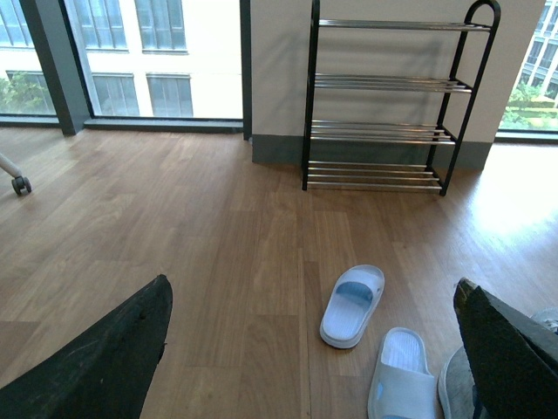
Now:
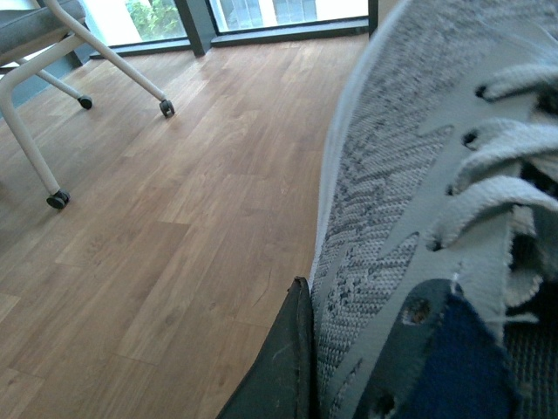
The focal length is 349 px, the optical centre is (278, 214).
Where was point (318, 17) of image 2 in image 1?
[195, 114]
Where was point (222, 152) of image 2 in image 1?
[90, 236]
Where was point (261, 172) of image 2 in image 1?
[135, 258]
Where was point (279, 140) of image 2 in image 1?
[156, 226]
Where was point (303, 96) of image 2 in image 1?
[182, 183]
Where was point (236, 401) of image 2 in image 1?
on the gripper
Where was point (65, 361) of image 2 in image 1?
out of view
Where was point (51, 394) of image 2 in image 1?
out of view
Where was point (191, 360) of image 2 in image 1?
out of view
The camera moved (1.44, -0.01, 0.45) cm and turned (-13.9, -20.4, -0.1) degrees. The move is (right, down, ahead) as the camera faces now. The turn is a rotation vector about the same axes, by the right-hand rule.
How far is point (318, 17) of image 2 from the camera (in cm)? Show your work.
Match in image 1: (195, 114)
Lens distortion: small
Corrected for the turn = (195, 114) rotated by (13.9, 20.4, 0.1) degrees = (320, 16)
Shift in x = 320 - 318 = 2 px, too small to triangulate
Depth ~ 156.2 cm
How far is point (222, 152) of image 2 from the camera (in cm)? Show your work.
Match in image 1: (90, 236)
Lens distortion: small
Corrected for the turn = (90, 236) rotated by (13.9, 20.4, 0.1) degrees = (229, 152)
Shift in x = 229 - 222 = 7 px, too small to triangulate
Depth ~ 105.5 cm
